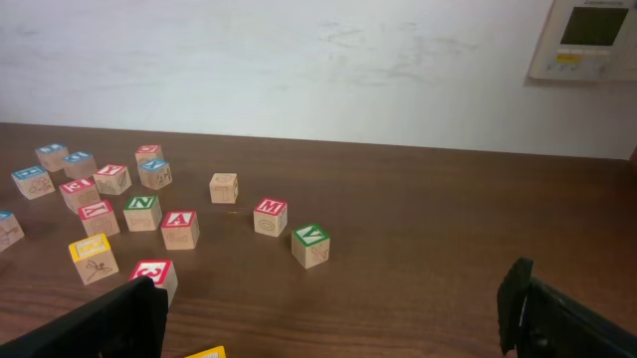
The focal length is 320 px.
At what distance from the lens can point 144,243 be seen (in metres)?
0.359

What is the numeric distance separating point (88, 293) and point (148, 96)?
0.425m

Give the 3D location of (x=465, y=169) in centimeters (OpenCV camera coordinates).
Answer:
(25.9, -1.5, 55.8)

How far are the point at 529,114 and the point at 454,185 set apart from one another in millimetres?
242

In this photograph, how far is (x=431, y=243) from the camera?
1.251 feet

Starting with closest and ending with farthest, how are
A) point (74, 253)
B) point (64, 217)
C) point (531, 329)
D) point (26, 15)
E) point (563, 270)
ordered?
point (531, 329), point (74, 253), point (563, 270), point (64, 217), point (26, 15)

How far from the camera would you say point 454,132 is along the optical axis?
0.623 metres

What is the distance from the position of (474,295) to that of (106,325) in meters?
0.328

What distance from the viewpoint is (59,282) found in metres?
0.306

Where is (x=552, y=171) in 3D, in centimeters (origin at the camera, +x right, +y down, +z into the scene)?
(42.0, -1.2, 56.7)

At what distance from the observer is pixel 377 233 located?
393 mm

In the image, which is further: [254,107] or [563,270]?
[254,107]

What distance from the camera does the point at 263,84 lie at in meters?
0.591

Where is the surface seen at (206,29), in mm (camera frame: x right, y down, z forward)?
(-186, -255, 548)

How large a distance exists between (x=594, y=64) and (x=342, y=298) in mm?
597

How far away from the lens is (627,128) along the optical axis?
0.605 m

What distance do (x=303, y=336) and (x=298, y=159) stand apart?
33.7cm

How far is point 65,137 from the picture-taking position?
59.9 centimetres

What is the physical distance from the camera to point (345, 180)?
50.6 cm

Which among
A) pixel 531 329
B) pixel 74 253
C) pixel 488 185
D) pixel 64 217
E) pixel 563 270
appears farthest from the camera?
pixel 488 185

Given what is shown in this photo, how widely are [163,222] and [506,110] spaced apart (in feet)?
1.975

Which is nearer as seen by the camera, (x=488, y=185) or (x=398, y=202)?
(x=398, y=202)

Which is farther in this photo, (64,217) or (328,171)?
(328,171)
